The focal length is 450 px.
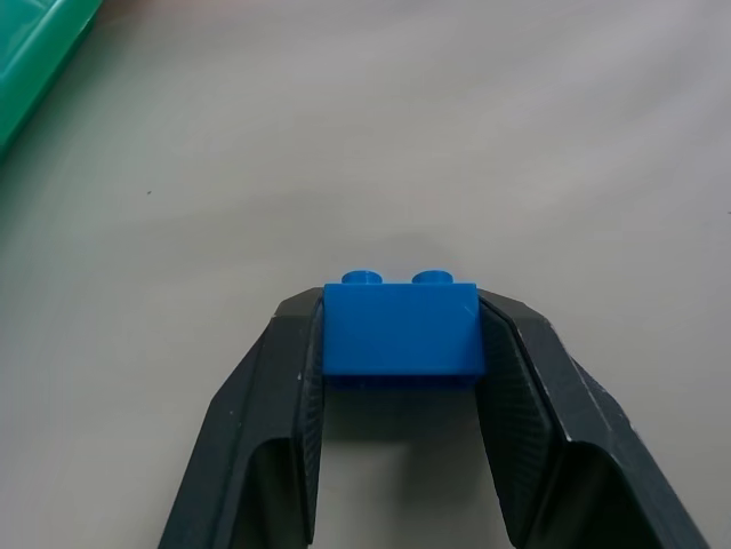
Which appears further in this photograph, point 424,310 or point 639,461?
point 424,310

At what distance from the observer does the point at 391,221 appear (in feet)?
0.390

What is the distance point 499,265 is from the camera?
10.7cm

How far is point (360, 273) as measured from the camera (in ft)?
0.350

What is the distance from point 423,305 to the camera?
0.091m

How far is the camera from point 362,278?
10.5cm

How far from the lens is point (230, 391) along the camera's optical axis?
2.62 inches

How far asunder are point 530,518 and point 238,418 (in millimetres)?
45

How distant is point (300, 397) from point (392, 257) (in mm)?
54

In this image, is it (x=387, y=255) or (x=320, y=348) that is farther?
(x=387, y=255)

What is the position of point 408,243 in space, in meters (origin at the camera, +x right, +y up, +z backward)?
(0.011, 0.008, -0.114)

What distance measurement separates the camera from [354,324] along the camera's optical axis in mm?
91

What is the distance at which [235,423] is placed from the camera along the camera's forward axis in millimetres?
62

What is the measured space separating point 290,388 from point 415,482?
42 mm

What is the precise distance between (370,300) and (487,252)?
0.116 ft

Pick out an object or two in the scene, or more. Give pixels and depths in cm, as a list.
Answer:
- blue block (400, 331): 8.9 cm

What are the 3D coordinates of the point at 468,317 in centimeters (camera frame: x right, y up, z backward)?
(2.0, -0.8, -8.9)

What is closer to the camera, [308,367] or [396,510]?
[308,367]
